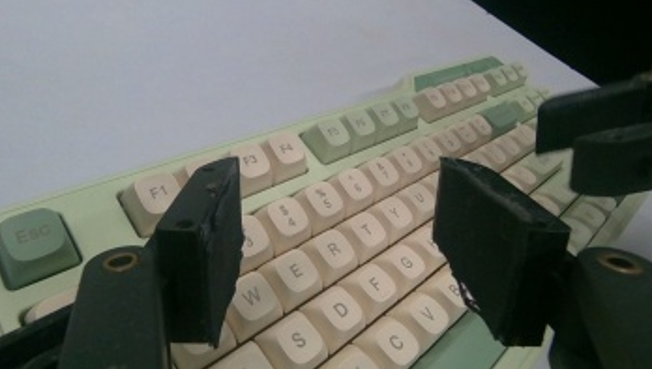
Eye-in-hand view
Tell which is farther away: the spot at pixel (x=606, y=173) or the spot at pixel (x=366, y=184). The spot at pixel (x=366, y=184).
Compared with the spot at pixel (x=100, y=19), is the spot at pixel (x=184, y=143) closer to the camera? Yes.
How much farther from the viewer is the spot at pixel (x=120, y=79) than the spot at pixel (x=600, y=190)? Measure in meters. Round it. Approx. 0.07 m.
